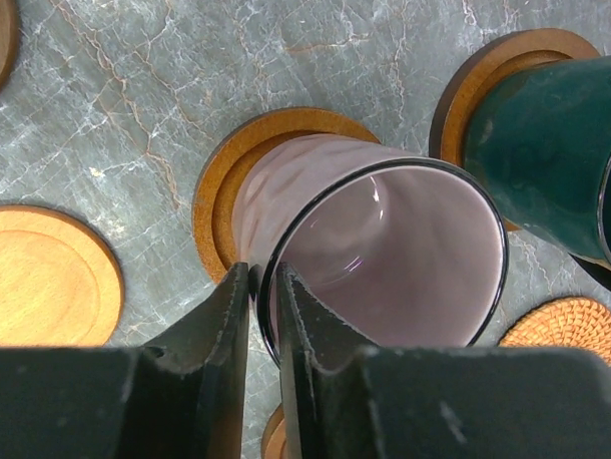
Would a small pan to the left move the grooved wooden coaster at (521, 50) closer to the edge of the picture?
yes

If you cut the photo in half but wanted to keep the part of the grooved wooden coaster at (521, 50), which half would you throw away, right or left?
left

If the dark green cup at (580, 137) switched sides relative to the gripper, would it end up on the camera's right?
no

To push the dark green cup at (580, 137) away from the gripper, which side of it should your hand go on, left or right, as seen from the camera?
left

